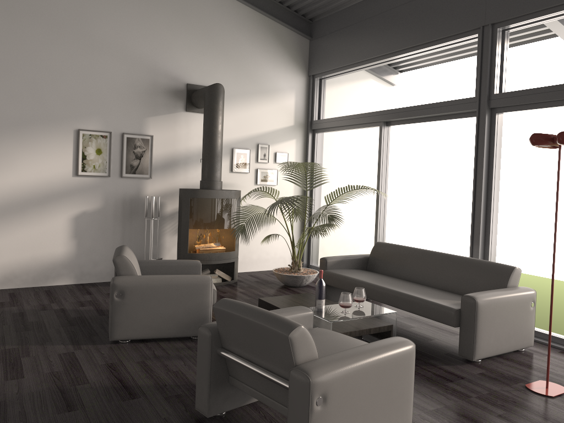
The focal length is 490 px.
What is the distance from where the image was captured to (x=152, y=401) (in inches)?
118

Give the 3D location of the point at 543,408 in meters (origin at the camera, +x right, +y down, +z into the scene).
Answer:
(1.67, 1.38, 3.11)

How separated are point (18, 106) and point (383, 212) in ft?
15.3

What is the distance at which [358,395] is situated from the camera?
2353mm

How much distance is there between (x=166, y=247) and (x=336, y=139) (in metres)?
3.30

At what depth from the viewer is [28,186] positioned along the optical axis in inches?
227

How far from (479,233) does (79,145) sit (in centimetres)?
475

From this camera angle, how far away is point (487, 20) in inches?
197

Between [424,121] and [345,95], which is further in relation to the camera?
[345,95]

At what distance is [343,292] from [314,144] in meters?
4.08

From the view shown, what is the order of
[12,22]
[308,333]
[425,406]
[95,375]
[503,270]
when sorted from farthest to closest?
[12,22], [503,270], [95,375], [425,406], [308,333]

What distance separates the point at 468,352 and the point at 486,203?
1782 mm

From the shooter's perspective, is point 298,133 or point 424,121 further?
point 298,133

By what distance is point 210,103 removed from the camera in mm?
6261

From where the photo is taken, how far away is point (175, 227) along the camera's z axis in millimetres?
6732

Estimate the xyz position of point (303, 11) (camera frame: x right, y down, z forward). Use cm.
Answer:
(32, -275, 743)

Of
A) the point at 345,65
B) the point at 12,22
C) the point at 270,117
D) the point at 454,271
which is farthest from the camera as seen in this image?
the point at 270,117

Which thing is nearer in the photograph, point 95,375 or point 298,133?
point 95,375

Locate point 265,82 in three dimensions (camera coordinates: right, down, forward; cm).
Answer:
(-25, -166, 737)

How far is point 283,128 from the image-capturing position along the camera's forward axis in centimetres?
757

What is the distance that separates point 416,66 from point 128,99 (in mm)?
4867

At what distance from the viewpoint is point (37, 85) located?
5776 millimetres

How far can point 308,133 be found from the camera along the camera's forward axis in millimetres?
7720
